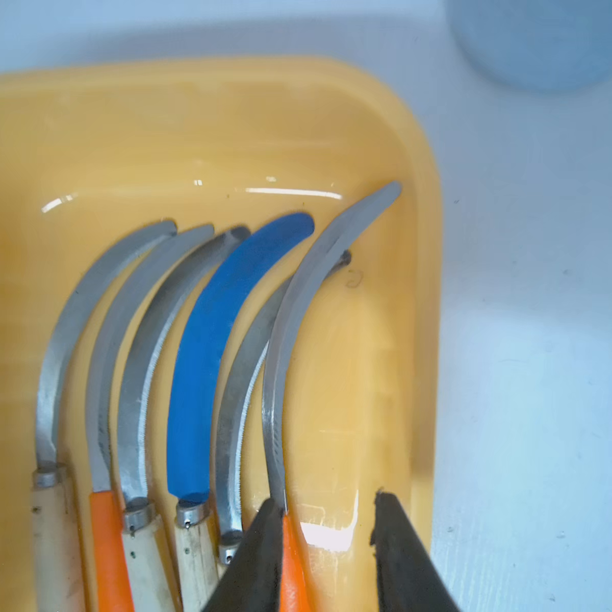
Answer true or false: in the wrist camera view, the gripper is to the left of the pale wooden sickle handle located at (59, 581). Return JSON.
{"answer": "false"}

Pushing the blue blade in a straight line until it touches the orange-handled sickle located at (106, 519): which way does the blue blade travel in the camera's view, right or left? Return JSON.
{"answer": "left"}

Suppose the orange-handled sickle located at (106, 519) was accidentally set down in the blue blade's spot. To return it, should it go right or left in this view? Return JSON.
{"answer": "left"}

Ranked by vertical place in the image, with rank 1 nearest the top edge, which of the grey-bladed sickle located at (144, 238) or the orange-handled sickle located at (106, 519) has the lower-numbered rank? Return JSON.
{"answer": "the grey-bladed sickle"}

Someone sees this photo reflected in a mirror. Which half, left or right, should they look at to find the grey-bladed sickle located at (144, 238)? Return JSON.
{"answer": "right"}

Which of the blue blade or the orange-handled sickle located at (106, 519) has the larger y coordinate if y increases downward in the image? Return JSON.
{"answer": "the orange-handled sickle"}

